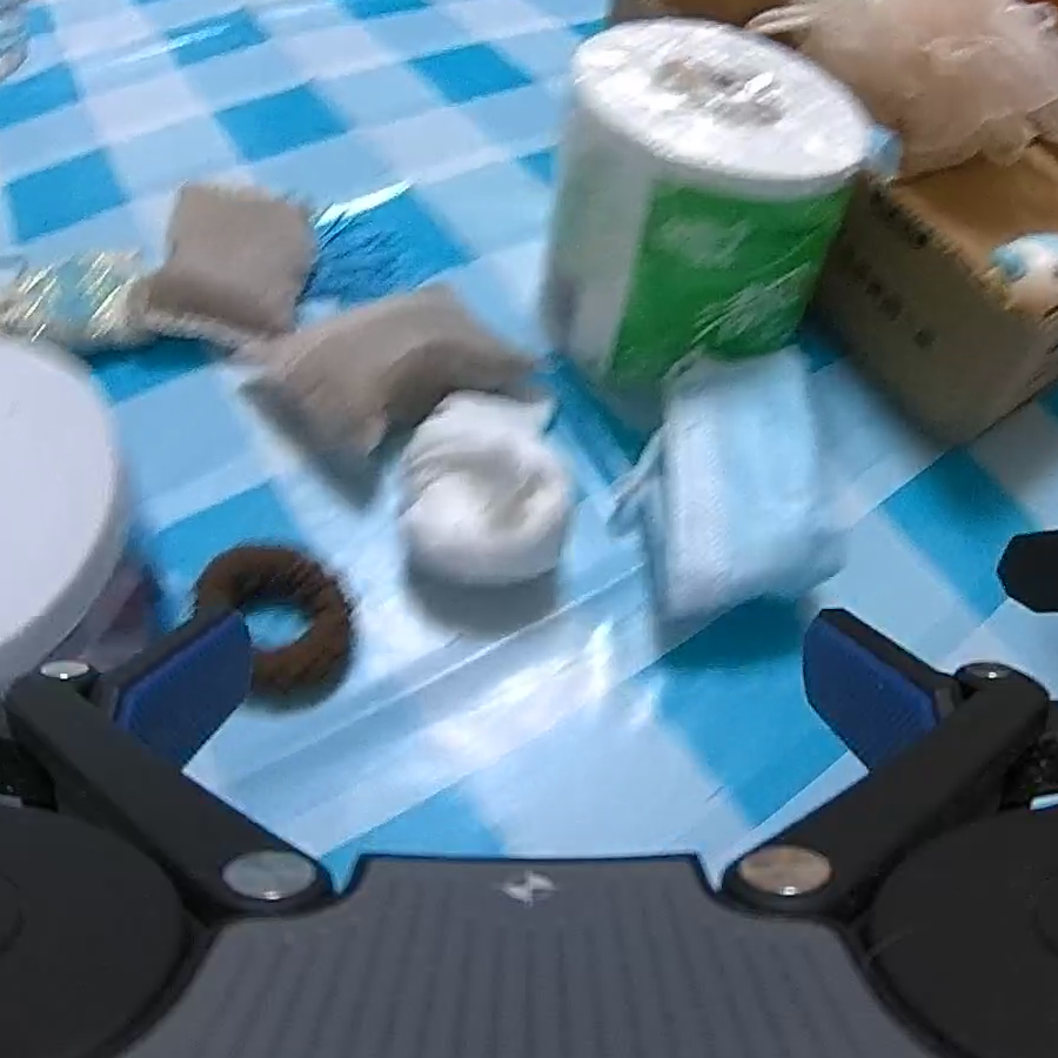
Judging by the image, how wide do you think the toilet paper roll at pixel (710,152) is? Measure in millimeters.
~89 millimeters.
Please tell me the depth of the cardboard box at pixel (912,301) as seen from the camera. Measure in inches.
~11.3 inches.
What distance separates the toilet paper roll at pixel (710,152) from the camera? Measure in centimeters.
~23.7 centimeters.
